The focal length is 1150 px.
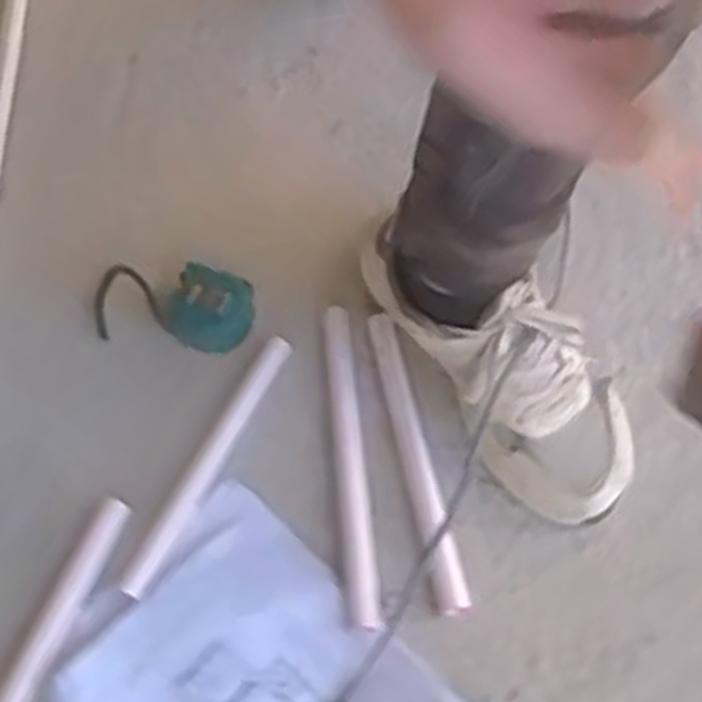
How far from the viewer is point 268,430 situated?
89.4 cm

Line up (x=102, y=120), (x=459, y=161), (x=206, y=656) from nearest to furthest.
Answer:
(x=459, y=161) < (x=206, y=656) < (x=102, y=120)

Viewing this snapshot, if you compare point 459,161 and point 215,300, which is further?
point 215,300

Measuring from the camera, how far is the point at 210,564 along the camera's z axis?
85.1 cm

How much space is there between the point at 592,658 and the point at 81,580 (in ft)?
1.206

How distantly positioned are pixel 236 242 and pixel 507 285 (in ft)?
0.976

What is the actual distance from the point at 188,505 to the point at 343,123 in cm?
38.4

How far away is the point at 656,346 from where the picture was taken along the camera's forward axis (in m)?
0.921

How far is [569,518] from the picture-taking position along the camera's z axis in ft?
2.797

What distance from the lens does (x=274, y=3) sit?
1.095 meters

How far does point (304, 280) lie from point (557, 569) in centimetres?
31.8

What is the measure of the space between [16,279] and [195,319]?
0.561 ft

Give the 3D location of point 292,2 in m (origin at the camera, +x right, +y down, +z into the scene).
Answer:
(-0.056, -0.336, 1.093)

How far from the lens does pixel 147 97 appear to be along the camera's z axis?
1.078 m

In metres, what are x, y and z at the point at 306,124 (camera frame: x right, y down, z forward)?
(-0.041, -0.210, 1.057)

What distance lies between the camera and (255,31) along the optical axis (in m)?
1.089

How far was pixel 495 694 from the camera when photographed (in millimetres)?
817

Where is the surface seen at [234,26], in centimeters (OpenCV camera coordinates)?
(-11.1, -31.2, 109.3)

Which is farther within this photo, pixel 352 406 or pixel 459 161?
pixel 352 406

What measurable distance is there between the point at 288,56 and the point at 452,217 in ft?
1.349

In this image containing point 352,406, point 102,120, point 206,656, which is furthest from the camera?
point 102,120

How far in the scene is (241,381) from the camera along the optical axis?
934 millimetres

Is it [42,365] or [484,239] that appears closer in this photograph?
[484,239]
